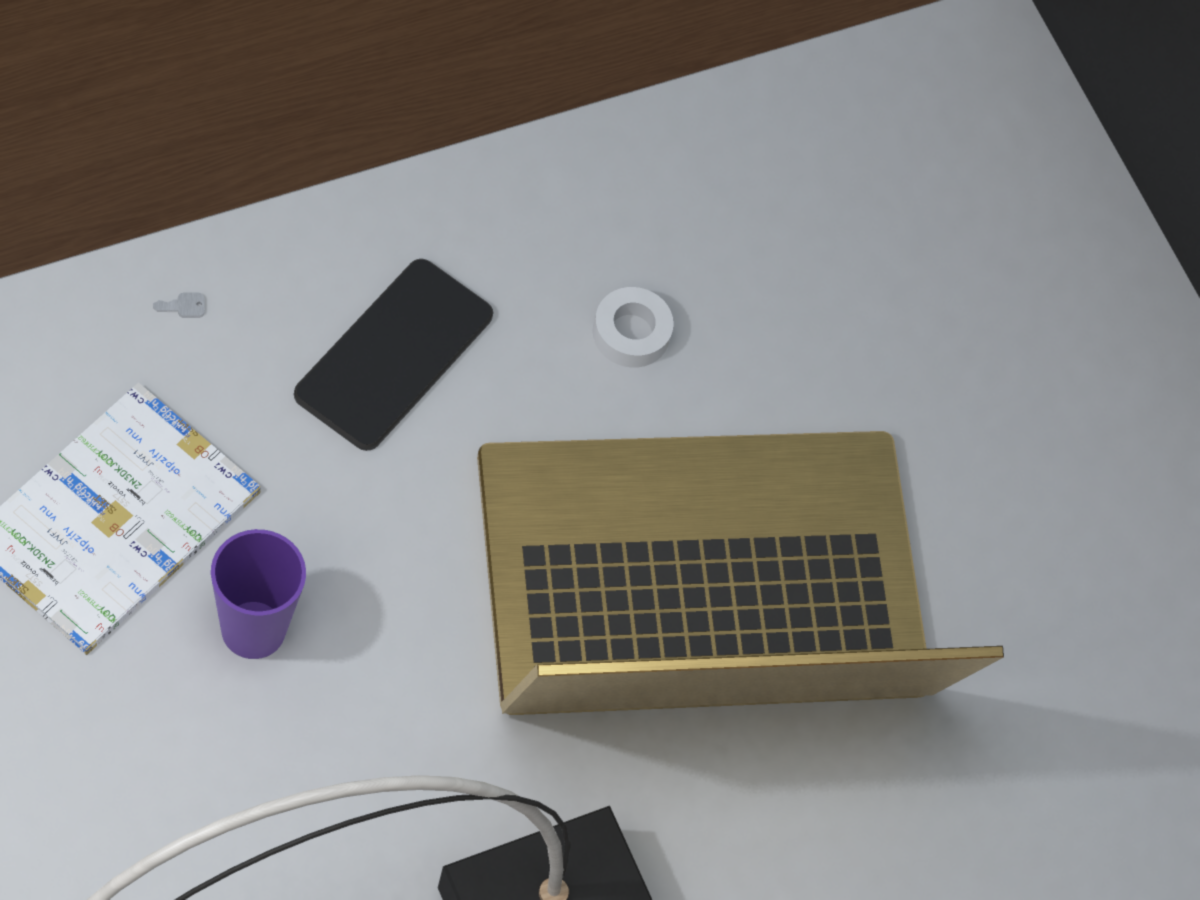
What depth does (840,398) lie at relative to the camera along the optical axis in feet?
8.270

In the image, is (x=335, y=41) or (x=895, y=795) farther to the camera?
(x=335, y=41)

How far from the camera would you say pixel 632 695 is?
2301 mm

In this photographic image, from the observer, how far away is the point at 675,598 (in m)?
2.412

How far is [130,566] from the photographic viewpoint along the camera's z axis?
7.779 feet

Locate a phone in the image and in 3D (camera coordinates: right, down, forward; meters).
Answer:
(393,354), at (-0.153, -0.071, 2.480)

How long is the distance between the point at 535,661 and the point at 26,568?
1.201ft

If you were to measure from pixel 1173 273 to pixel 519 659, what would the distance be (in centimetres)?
62.8

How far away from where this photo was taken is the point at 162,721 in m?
2.332

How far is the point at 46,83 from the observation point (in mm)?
3349

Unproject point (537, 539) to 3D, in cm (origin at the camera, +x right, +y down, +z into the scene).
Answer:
(-4.5, 6.5, 242.0)

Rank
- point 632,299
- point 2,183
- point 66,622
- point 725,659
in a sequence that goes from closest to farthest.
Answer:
point 725,659 < point 66,622 < point 632,299 < point 2,183

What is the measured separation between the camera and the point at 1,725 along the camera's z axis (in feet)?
7.596

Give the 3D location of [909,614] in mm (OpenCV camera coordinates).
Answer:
(225, 120, 2431)

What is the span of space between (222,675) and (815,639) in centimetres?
42.7

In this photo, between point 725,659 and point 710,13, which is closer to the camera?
point 725,659

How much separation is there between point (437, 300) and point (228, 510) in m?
0.237

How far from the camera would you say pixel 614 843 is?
2.282 m
